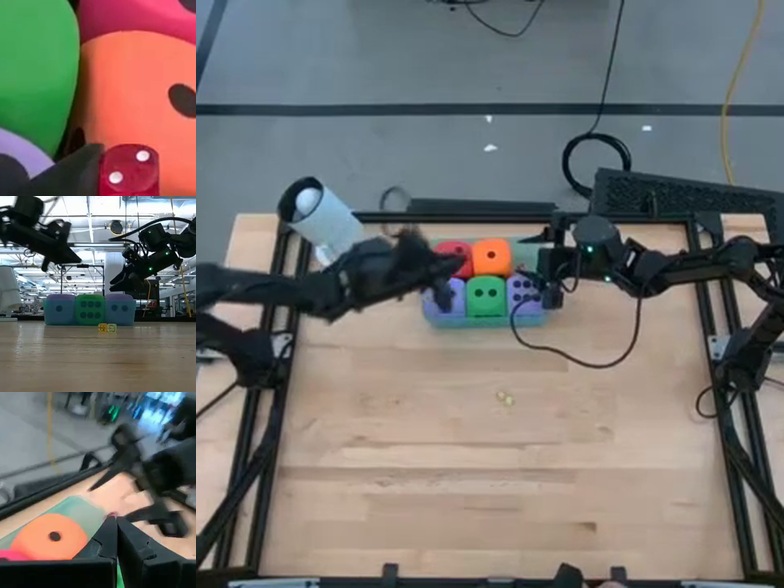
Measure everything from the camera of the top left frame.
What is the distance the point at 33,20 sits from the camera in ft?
0.515

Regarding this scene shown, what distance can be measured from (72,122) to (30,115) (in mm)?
23

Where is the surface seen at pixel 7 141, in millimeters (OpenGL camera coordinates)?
(-25, -13, -128)

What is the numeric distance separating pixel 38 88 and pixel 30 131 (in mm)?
14

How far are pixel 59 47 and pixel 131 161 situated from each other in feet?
0.219

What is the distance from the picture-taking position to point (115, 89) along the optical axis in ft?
0.522

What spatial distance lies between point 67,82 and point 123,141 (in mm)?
28

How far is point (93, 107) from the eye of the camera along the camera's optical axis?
0.155m

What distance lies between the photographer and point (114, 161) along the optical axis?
102 mm

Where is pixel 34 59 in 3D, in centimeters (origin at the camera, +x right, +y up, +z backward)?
(-2.0, 1.3, -14.7)

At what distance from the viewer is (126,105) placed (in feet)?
0.514

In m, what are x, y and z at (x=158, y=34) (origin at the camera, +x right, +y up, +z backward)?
(0.027, 0.028, -0.189)

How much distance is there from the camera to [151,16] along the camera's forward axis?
0.196m

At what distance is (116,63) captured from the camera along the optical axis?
0.168 meters

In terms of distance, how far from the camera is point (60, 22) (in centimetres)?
16.3

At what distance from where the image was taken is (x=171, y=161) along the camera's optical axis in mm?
149
